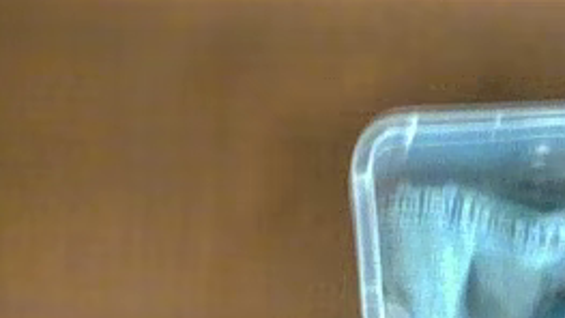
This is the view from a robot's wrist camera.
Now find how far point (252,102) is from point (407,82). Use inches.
4.4
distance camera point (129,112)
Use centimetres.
51.7
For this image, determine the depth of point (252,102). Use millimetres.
516
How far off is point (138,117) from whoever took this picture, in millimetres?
516
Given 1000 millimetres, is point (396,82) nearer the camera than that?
yes
